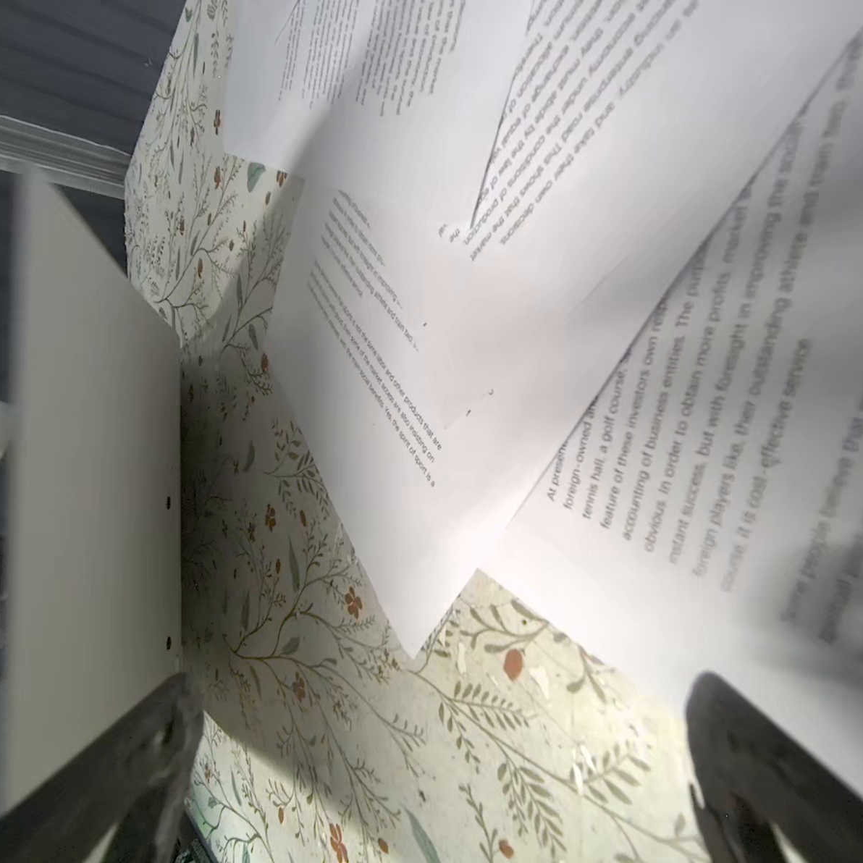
Looking through the wrist camera, the vertical separation between the gripper's forward line and the sheet at pixel [367, 88] is 11.5 cm up.
For the fingertips to be even with the sheet at pixel [367, 88], the arm must advance 19.8 cm.
In the left-right direction, the sheet at pixel [367, 88] is displaced from the claw by 3.2 cm left.
